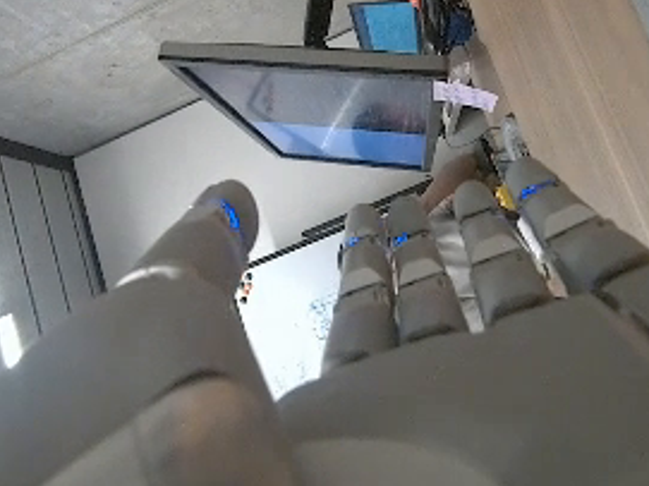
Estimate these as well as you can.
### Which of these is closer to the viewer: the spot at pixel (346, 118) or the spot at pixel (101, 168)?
The spot at pixel (346, 118).

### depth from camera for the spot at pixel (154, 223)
2.38 meters.

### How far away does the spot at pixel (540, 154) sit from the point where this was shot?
0.46 meters.

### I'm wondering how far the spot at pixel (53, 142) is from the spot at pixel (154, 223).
0.55 meters.

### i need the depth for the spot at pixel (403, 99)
0.71 meters.

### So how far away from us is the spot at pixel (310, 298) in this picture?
2.07 meters.

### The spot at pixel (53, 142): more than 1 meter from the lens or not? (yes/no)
Yes.

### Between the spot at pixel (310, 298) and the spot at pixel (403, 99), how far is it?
1.41 meters.

